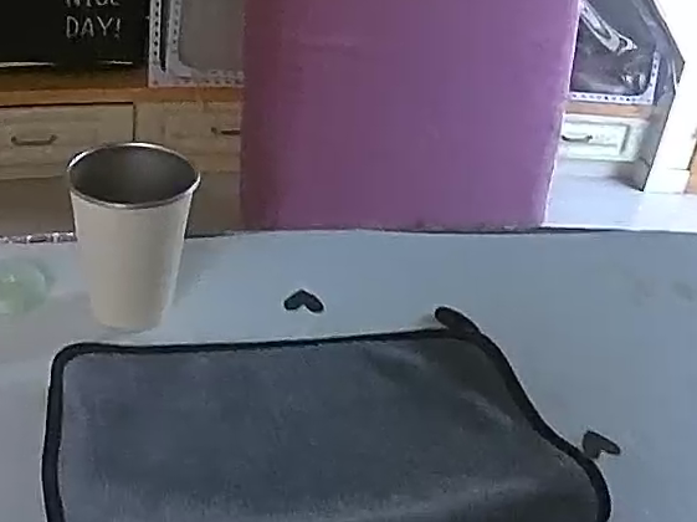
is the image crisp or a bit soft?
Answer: It's a bit soft and grainy, with fine detail smeared.
Can the hand, opened 3 centimetres, get around the smooth metal-rimmed cup @ 133,236?
Answer: nope
In the real world, how long is the smooth metal-rimmed cup @ 133,236? Answer in a sentence.
Answer: In the real world, the longest dimension of the smooth metal-rimmed cup @ 133,236 is about 12.4 centimetres.
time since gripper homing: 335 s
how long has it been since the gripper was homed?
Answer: It's been 335 s since the gripper was homed.
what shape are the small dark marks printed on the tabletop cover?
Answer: They're heart-shaped.
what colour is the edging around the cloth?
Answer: The edging is black.
